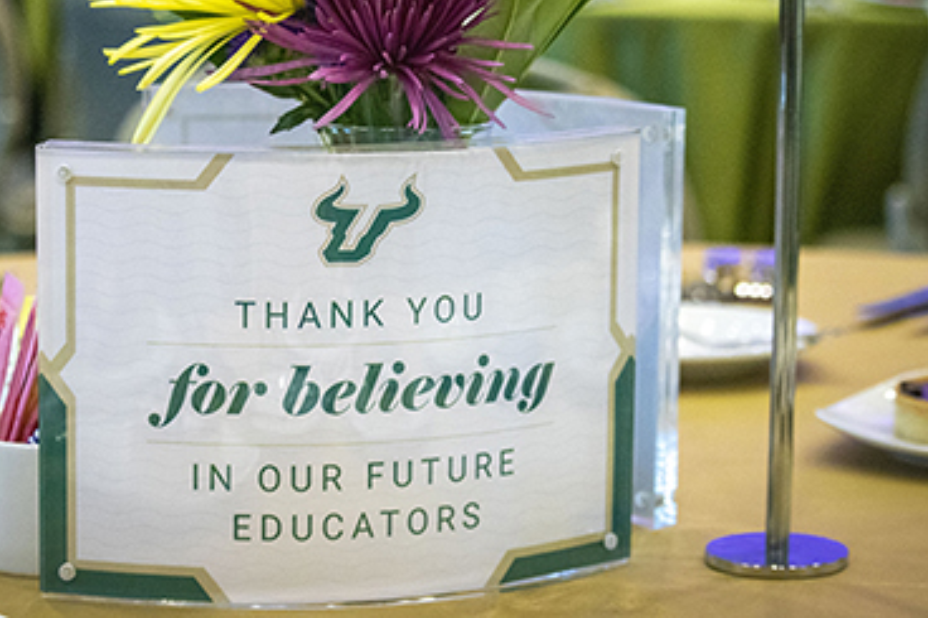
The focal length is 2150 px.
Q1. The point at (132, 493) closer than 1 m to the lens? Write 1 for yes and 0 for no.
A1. 1

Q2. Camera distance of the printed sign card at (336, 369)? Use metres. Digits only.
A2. 0.626

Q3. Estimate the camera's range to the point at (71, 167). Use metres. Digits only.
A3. 0.626

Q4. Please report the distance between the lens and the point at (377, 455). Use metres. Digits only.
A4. 0.635

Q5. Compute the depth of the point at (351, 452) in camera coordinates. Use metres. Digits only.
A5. 0.634

